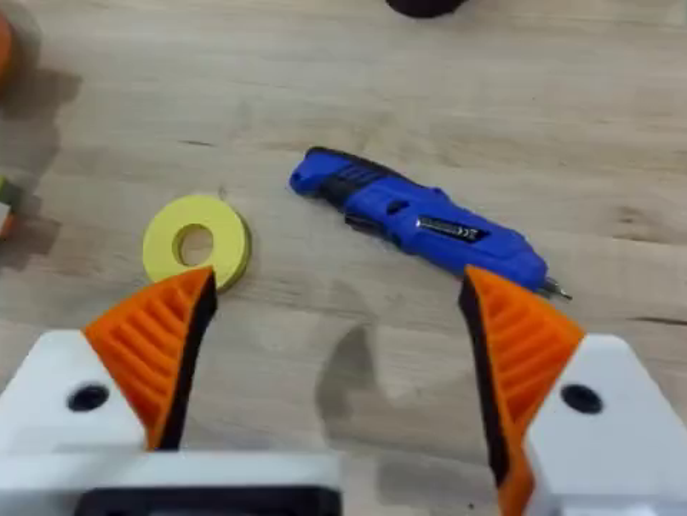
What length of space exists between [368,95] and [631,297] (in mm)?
265

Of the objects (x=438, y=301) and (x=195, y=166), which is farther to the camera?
(x=195, y=166)

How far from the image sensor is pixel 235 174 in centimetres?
45.8

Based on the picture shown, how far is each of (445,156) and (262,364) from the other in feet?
0.744

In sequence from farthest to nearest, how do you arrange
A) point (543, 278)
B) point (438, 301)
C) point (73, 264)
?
point (73, 264) > point (438, 301) > point (543, 278)

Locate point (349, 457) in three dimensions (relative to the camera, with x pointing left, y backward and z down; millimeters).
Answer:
(-4, -390, 148)

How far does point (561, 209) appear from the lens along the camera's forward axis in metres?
0.416

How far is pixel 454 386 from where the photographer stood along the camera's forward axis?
1.293ft

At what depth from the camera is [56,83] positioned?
1.660ft

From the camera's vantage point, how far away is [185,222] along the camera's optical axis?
43.5 cm

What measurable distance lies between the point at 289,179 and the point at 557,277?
0.222 m

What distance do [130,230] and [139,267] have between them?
0.119 feet

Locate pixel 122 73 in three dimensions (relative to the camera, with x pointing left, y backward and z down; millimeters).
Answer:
(216, -499, -180)

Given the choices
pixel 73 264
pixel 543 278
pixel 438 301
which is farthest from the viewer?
pixel 73 264

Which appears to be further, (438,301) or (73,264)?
(73,264)

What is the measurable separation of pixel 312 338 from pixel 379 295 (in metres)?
0.063

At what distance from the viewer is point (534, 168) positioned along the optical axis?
16.82 inches

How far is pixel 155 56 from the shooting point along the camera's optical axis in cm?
49.9

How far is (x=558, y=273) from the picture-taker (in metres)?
0.405

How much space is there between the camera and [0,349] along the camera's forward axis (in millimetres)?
444

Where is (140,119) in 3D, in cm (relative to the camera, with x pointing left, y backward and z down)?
(19.1, -48.4, -13.0)

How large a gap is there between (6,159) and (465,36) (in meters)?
0.446

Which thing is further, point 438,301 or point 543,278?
point 438,301
